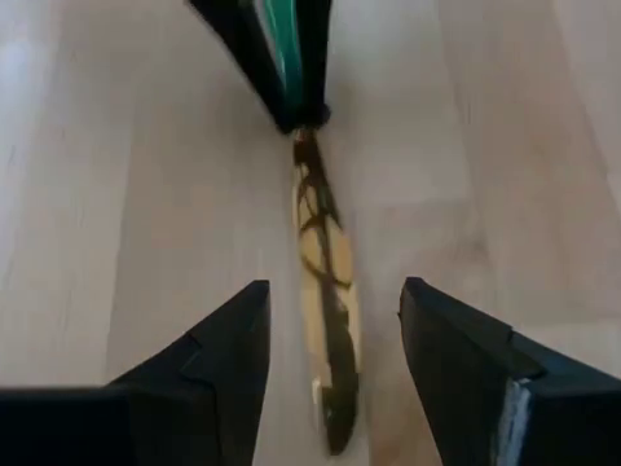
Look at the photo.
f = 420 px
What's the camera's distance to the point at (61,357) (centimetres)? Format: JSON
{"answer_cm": 15.1}
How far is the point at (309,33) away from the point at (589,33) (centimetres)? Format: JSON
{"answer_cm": 12.2}
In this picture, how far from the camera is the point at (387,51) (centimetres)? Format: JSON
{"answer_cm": 18.6}
